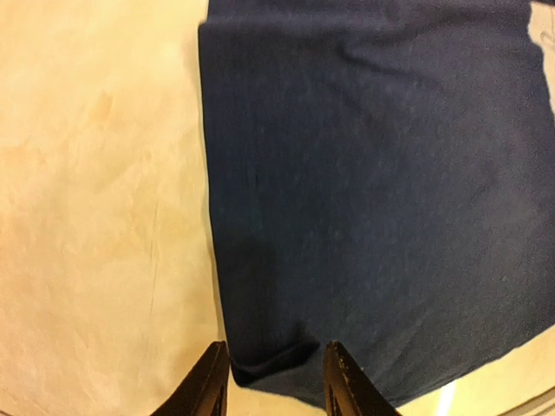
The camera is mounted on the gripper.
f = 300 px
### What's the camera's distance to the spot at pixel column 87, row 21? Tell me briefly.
Depth: 14.8 cm.

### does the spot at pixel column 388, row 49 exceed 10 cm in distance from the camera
yes

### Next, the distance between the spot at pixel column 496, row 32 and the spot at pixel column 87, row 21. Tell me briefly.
Estimated: 29.7 cm.

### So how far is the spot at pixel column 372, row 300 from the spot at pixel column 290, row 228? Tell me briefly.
My estimate is 5.9 cm.

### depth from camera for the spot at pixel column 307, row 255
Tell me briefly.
Its depth is about 14.6 cm.

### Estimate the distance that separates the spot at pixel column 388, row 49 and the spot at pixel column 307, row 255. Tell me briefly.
That's roughly 12.7 cm.

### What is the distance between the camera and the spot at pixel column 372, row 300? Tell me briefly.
Around 14.6 cm.

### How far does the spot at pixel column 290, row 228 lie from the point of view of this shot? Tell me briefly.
Roughly 14.6 cm.

